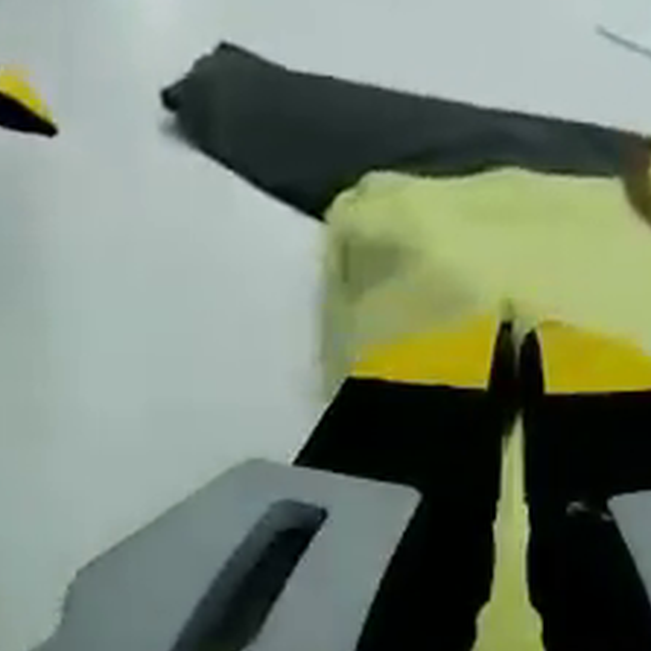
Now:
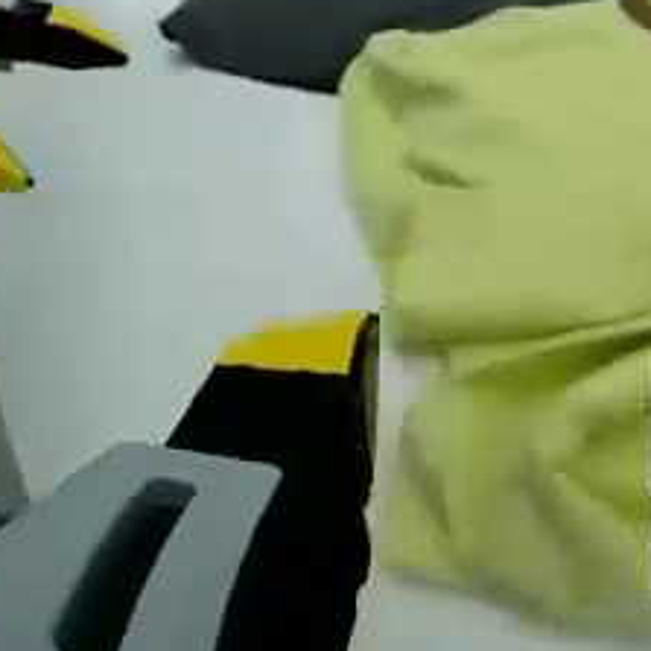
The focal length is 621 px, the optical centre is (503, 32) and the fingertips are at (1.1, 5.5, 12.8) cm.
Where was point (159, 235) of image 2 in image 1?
[116, 328]
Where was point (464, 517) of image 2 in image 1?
out of view
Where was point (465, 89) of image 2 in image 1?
[451, 250]
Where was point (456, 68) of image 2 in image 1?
[447, 225]
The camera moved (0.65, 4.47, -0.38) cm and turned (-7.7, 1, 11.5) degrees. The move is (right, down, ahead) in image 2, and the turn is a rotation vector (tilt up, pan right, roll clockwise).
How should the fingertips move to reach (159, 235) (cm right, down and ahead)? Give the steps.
Match in image 1: (116, 328)
Lens distortion: too large to triangulate
Estimated depth ~ 27.4 cm
Right of the camera ~ -17.9 cm
Down from the camera ~ 10.5 cm
From the fingertips = (right, down, depth) - fingertips = (-17.9, 10.5, 27.4) - (1.1, 5.5, 12.8) = (-19.0, 5.0, 14.6) cm
Between the fingers? no
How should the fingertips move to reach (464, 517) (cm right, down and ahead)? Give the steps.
Match in image 1: out of view, so can't triangulate
Estimated depth ~ 12.8 cm
Right of the camera ~ -1.0 cm
Down from the camera ~ 12.9 cm
From the fingertips = (right, down, depth) - fingertips = (-1.0, 12.9, 12.8) - (1.1, 5.5, 12.8) = (-2.1, 7.4, 0.0) cm
Between the fingers? no
